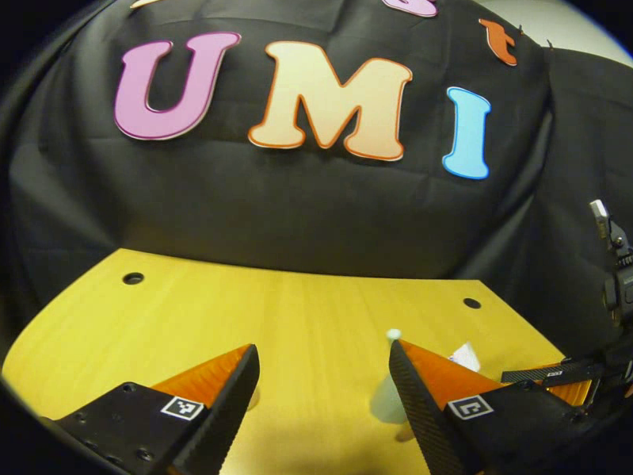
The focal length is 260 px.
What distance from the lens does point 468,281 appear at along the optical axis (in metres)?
0.742

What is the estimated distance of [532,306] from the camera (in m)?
0.601

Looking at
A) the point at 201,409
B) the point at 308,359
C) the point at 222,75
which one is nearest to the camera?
the point at 201,409

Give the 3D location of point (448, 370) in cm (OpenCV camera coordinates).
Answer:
(6.5, 7.6, 9.8)

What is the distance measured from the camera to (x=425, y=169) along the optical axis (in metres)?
0.579

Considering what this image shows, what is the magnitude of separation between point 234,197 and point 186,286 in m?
0.257

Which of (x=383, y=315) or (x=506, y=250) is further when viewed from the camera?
(x=506, y=250)

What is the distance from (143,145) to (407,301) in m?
0.781

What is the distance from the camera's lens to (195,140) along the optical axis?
1.597 feet

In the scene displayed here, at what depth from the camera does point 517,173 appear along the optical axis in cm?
60.2

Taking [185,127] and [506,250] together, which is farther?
[506,250]

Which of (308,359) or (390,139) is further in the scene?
(390,139)

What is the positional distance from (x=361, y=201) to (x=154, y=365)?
0.573m

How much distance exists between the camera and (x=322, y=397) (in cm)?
28.8

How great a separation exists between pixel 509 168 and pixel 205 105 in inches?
33.90

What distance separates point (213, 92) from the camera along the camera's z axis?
443 mm

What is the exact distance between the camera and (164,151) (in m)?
0.479

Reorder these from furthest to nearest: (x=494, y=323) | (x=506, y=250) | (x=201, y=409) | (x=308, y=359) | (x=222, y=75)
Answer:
(x=506, y=250), (x=494, y=323), (x=222, y=75), (x=308, y=359), (x=201, y=409)

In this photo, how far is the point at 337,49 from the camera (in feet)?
1.456

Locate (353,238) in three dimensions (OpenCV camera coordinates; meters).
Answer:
(0.094, 0.002, 0.636)

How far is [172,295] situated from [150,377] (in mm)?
237

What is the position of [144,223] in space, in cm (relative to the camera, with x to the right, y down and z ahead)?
(-44.6, -4.2, 54.8)

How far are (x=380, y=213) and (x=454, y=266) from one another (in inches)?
13.10
